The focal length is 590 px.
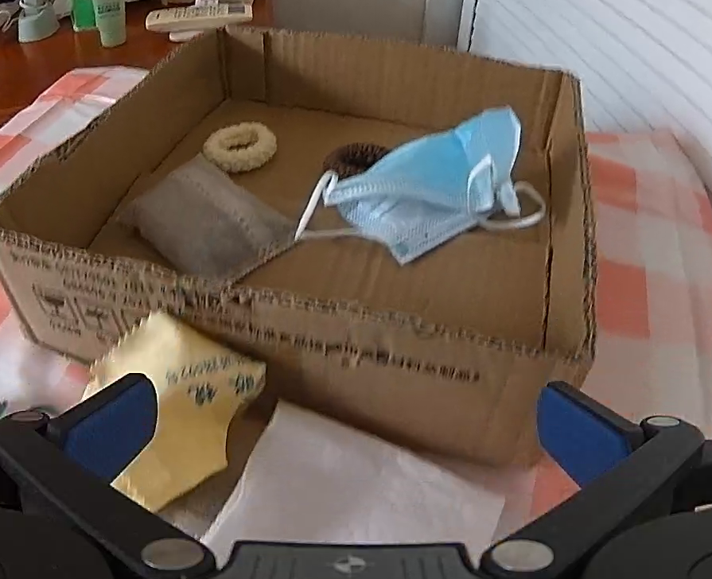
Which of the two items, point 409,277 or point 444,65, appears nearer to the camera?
point 409,277

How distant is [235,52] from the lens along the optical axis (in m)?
0.400

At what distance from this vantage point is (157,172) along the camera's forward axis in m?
0.355

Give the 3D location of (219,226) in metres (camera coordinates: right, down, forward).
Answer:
(-0.068, -0.031, 0.291)

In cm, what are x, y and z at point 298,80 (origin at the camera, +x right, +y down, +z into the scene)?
(-4.1, -14.9, 40.7)

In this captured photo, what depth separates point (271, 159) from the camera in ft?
1.217

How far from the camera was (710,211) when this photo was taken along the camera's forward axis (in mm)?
380

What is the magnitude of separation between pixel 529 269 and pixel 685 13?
309 millimetres

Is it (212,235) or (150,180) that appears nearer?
(212,235)

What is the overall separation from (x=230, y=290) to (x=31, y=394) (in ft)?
0.450

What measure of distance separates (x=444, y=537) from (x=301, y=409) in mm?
77

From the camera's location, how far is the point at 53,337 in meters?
0.259

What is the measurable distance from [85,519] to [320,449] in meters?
0.166

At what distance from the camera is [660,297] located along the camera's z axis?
314 millimetres

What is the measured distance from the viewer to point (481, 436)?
22.3cm

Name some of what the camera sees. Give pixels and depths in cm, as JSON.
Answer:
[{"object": "cardboard box", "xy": [290, 337], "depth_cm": 20.7}, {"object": "blue mask", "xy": [433, 186], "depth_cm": 32.0}]

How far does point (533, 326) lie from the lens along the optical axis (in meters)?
0.277

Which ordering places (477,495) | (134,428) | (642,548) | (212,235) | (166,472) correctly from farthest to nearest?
1. (212,235)
2. (477,495)
3. (166,472)
4. (134,428)
5. (642,548)
